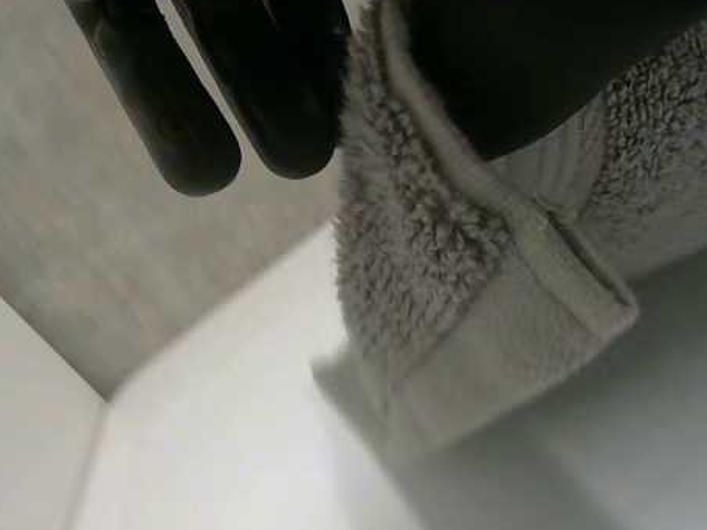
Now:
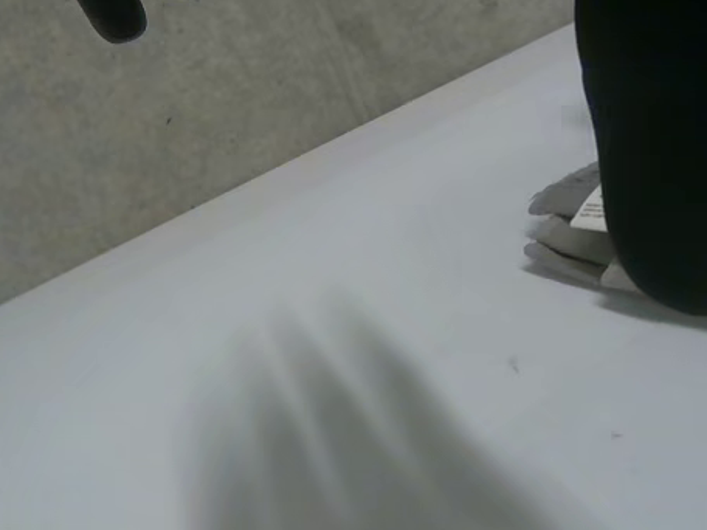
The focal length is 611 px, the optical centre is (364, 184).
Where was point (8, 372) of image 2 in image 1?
[223, 397]
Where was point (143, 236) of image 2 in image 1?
[292, 254]
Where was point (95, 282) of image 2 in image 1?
[266, 305]
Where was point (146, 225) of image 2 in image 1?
[293, 244]
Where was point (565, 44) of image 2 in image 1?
out of view
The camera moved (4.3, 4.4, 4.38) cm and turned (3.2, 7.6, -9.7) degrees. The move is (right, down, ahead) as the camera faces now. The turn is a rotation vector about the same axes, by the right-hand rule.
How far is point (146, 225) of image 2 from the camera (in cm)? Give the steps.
In image 1: (293, 244)
Lens distortion: small
With the camera's turn undone = (293, 244) rotated by (-3.2, -7.6, 9.7) degrees = (196, 260)
Disparity in x = 196 - 146 = 50 px
Pixels from centre = 196 - 364 = -168 px
Depth = (focal length × move right - pixels from centre × move ahead) / disparity = (611 × 4.3 - (-168) × 4.38) / 50 = (2627.3 - (-735.84)) / 50 = 3363.14 / 50 = 67.3 cm
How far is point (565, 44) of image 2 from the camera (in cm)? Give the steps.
In image 1: out of view, so can't triangulate
Estimated depth ≈ 72.5 cm
